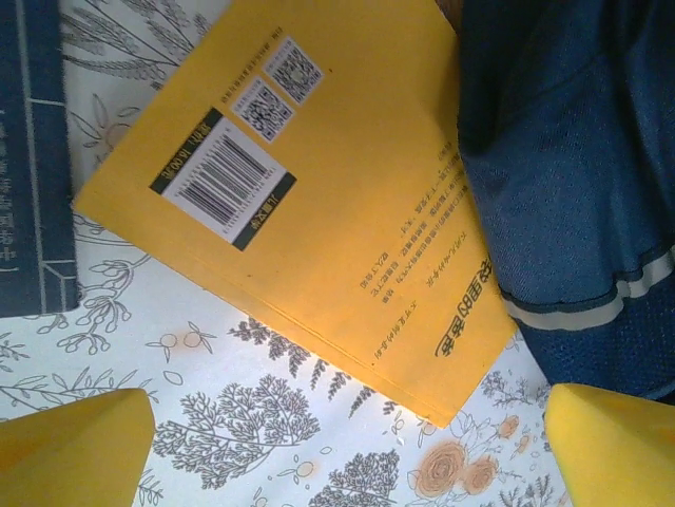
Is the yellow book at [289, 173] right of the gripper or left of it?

left

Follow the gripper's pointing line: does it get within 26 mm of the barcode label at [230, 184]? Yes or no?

no

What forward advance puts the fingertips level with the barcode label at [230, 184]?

roughly 70 mm

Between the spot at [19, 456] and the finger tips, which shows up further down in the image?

the spot at [19, 456]

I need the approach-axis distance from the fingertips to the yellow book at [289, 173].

roughly 80 mm

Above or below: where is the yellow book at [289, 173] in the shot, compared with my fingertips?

above

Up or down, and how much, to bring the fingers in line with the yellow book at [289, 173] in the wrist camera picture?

up: 32 mm

